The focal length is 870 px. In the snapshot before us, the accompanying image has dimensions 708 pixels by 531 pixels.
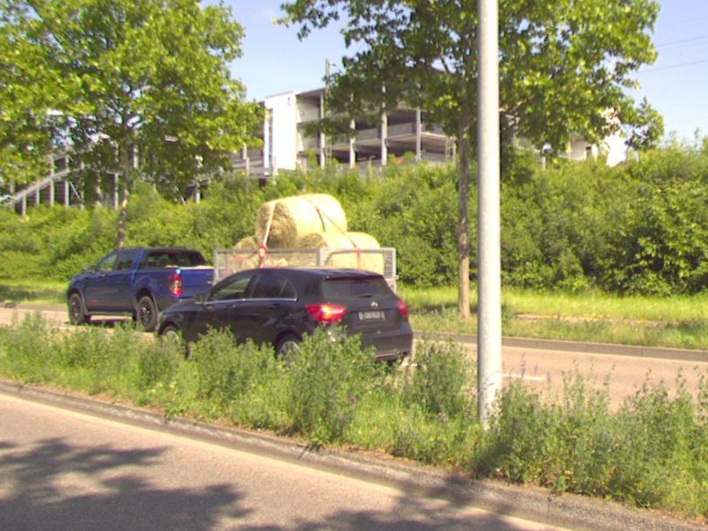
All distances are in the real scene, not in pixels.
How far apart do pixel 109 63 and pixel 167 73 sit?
1919 millimetres

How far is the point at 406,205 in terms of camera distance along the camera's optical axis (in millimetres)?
41630

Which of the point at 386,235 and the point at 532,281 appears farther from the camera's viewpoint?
the point at 532,281

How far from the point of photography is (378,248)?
47.4ft

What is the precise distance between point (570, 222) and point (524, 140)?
11625 mm

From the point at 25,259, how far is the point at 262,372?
6108cm

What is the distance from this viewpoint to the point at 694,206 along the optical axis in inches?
1067

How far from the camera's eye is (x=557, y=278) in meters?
29.3

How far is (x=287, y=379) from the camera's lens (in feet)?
26.4

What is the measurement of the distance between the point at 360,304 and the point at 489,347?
384 centimetres

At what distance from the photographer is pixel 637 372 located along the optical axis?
1142 centimetres

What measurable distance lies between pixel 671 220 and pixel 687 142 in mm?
7134

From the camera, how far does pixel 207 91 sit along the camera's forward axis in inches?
1051

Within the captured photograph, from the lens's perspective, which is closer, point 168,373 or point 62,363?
point 168,373

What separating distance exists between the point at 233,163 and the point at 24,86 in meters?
6.53

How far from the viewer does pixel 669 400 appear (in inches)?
355

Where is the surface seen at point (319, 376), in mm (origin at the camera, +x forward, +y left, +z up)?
(6881, 248, -848)

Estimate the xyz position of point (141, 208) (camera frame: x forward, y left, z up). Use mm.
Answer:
(61605, 14363, 3832)

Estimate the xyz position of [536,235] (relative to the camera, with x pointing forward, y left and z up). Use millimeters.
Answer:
(30754, -6653, 1040)

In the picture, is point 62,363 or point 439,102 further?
point 439,102

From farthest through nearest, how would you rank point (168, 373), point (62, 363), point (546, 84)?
point (546, 84)
point (62, 363)
point (168, 373)

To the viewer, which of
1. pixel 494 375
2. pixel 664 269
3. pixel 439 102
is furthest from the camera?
pixel 664 269

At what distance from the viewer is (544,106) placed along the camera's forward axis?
1704cm
